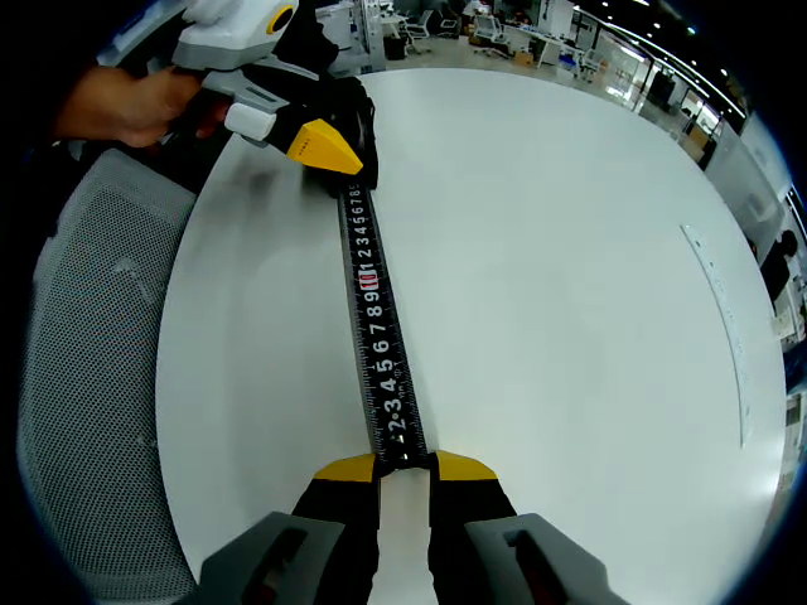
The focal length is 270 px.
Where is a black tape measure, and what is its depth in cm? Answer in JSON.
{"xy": [387, 393], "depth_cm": 11.4}
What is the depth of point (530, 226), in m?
0.17
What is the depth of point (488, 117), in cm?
22.0
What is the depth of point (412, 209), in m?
0.17
